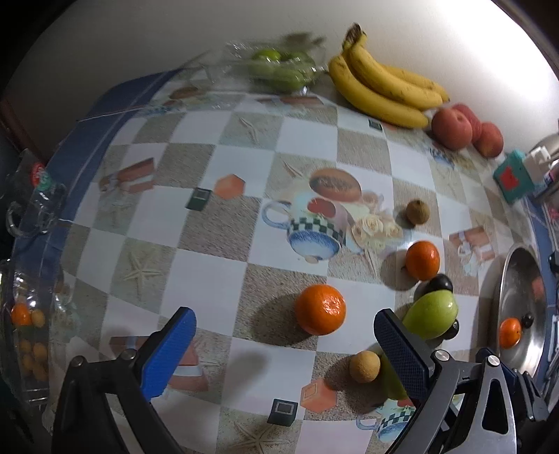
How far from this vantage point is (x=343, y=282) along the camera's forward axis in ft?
0.567

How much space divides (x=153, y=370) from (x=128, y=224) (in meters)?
0.177

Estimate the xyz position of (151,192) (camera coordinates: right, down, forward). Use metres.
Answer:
(-0.140, -0.057, 0.193)

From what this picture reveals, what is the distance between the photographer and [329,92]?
10.62 inches

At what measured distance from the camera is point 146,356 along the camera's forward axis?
6.3 cm

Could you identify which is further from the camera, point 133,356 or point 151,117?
point 151,117

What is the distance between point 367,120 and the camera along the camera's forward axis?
244 mm

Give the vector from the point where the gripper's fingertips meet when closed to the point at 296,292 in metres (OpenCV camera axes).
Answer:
(0.011, 0.003, 0.038)

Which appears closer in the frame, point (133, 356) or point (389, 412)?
point (133, 356)

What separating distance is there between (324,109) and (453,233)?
230 millimetres

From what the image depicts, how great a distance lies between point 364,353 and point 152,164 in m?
0.285

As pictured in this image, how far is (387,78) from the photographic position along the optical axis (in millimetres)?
200

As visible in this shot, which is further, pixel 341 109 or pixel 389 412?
pixel 341 109

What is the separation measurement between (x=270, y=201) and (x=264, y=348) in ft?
0.417

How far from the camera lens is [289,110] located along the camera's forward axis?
0.786 ft

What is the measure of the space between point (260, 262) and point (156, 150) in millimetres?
192

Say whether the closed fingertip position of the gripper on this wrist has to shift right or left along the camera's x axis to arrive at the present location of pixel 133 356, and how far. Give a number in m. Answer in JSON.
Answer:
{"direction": "left", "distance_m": 0.059}

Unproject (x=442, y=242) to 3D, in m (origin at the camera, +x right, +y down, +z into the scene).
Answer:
(0.176, -0.004, 0.190)

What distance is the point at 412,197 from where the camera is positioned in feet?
0.672

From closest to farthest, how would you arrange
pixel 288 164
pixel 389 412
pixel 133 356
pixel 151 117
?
pixel 133 356, pixel 389 412, pixel 288 164, pixel 151 117

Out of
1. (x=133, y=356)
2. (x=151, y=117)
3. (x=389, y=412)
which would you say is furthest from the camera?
(x=151, y=117)

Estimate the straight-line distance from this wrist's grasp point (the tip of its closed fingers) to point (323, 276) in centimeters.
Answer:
5.6

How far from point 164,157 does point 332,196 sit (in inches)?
7.70

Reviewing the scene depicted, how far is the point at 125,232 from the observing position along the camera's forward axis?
0.584ft

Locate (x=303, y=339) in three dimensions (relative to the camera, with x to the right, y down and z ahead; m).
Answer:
(0.016, 0.073, 0.156)

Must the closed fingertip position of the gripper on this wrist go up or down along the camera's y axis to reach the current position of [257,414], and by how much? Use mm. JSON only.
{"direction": "down", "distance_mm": 99}

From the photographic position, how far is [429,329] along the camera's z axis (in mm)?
132
